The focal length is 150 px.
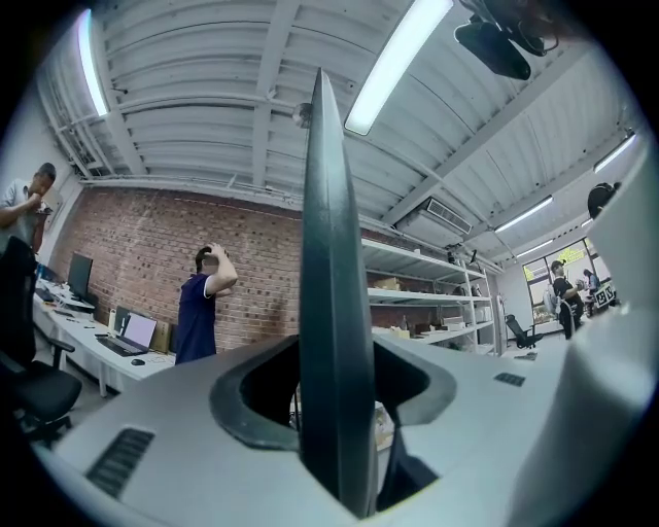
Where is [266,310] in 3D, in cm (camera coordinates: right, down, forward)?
(-62.9, 48.6, 142.4)

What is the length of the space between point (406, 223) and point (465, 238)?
5.380ft

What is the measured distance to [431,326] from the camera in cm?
158.6

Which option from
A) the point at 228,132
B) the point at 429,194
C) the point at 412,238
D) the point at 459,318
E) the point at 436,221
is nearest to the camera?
the point at 228,132

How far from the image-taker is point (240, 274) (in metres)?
1.450

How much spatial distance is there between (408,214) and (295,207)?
5.510 feet

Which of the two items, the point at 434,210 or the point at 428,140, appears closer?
the point at 428,140

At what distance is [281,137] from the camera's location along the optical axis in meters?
1.342

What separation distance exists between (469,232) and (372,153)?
7.308ft

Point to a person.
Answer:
(201, 304)

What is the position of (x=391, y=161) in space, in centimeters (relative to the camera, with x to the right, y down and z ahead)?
(72.3, -117.8, 156.8)

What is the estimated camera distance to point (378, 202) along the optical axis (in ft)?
7.306

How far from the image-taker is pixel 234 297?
53.28 inches

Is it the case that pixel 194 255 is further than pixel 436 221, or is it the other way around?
pixel 436 221

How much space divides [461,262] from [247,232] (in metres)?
2.935

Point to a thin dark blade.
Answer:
(327,257)

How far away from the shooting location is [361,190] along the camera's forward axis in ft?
6.719

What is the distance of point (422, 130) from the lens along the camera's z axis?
115.5 centimetres

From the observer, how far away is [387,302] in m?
1.810
